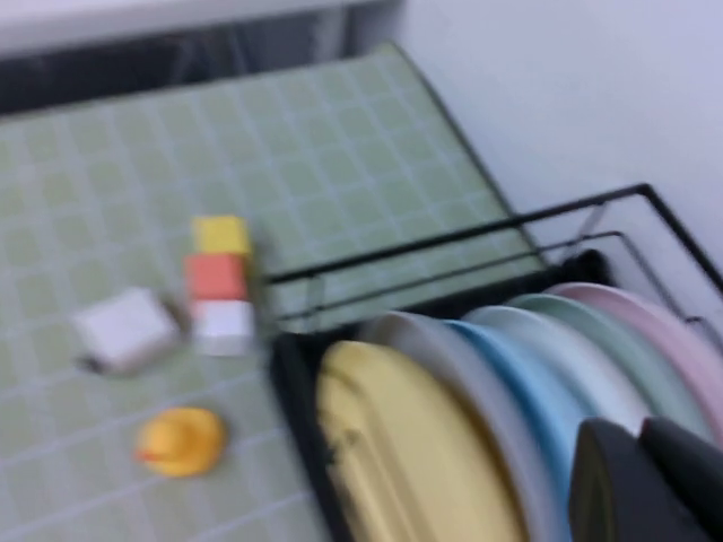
How far does the camera sit from the spot at column 451, row 81?
A) 313 mm
B) 683 mm
B
How far does the camera sit from the spot at column 287, row 181?
A) 617 mm
B) 298 mm
A
How far does the camera sit from the spot at column 298, row 132?
A) 646 mm
B) 1058 mm
A
How far does the camera sit from the spot at column 149, row 79?
A) 444 mm
B) 805 mm
C) 245 mm
B
How far does the camera sit from the spot at column 333, row 347?
A) 244 mm
B) 115 mm
C) 517 mm
C
How far does the camera sit from the spot at column 332, row 20?
A) 804 mm
B) 1330 mm
C) 2198 mm
A
Calculate the distance from the spot at column 612, row 430 to the spot at column 332, row 20.
A) 408 mm
B) 774 mm
B
